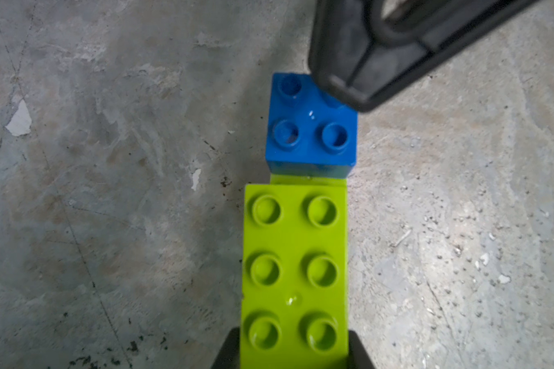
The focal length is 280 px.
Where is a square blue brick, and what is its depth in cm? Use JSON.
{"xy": [312, 125], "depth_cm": 9.7}
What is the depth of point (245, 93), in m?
0.162
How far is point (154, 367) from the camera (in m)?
0.138
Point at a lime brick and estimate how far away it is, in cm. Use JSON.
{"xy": [293, 323], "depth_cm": 7.9}
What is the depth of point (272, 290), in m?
0.081
